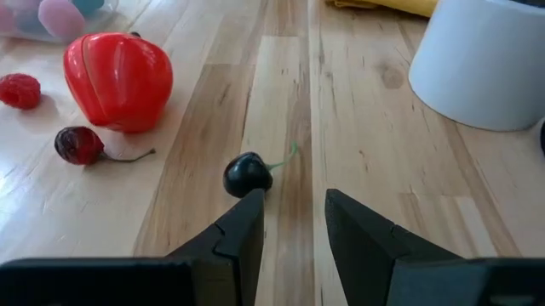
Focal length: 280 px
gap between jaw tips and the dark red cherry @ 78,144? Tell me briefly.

Close to 131 mm.

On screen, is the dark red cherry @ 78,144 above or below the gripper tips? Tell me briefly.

In the photo, the dark red cherry @ 78,144 is above the gripper tips.

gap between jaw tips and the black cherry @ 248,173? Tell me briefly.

Close to 38 mm.

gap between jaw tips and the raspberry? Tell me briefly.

Close to 209 mm.

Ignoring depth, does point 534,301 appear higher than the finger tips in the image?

No.

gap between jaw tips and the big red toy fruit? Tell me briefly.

Close to 121 mm.

